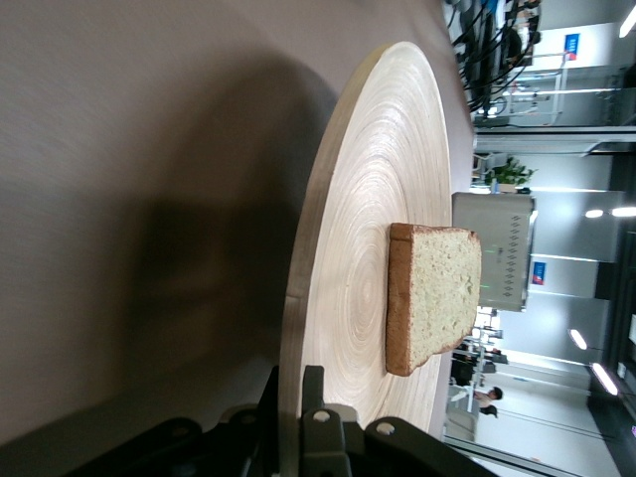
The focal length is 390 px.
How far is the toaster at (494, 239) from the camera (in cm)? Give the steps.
Physical size ~ 23.8 cm
Edges: (494, 194), (494, 308)
Size in the image = 308 - 194 = 114 px
Depth = focal length * physical size / size in the image = 390 * 23.8 / 114 = 81.4 cm
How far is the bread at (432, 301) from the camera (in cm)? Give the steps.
Physical size ~ 10.7 cm
Edges: (430, 357), (436, 227)
Size in the image = sqrt((436 - 430)**2 + (357 - 227)**2) = 130 px
Depth = focal length * physical size / size in the image = 390 * 10.7 / 130 = 32.1 cm
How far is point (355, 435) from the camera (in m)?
0.115
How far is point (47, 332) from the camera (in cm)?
11.1
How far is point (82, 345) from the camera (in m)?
0.122
